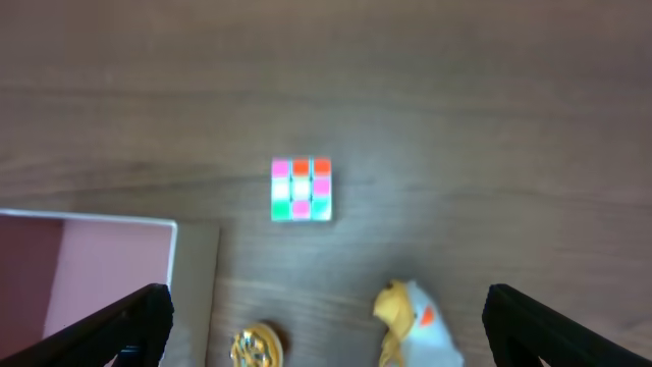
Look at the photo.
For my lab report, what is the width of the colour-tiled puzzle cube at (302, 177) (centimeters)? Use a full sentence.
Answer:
From the image, the width of the colour-tiled puzzle cube at (302, 177) is estimated at 5.6 cm.
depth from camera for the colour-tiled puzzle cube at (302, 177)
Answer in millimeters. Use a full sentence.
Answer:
The range from the camera to the colour-tiled puzzle cube at (302, 177) is 305 mm.
